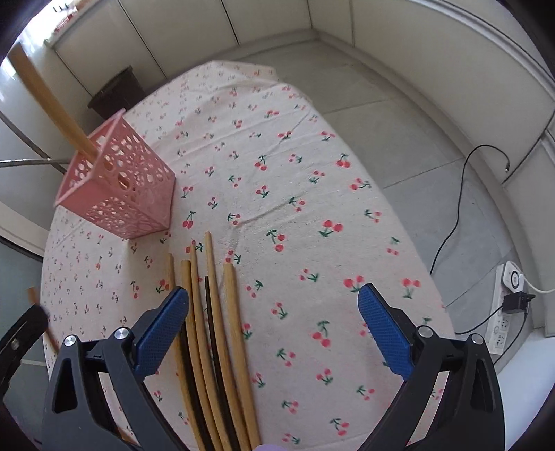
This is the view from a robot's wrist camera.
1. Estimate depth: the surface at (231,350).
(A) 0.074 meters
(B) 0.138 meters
B
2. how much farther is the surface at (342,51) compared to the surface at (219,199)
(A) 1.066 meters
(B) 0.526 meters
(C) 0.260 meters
B
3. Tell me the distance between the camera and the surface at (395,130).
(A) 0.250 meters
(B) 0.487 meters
B
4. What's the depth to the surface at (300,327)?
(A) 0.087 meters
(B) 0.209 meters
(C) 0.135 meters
C
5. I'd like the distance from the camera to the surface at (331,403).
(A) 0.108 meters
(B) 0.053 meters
A
